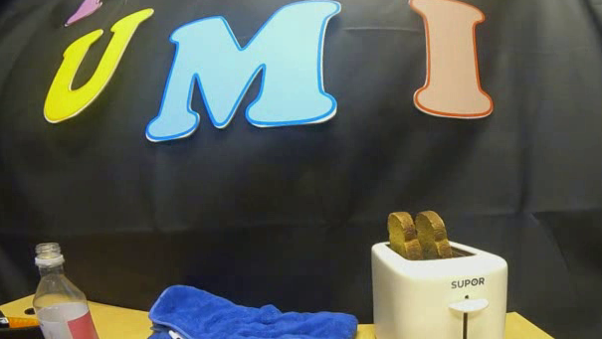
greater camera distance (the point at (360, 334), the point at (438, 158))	the point at (438, 158)
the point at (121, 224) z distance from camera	0.54 meters
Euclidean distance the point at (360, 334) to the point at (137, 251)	0.44 meters
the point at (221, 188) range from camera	0.53 meters
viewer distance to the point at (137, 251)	0.54 meters
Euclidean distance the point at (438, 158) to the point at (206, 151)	0.39 meters
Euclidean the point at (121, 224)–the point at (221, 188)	0.23 meters
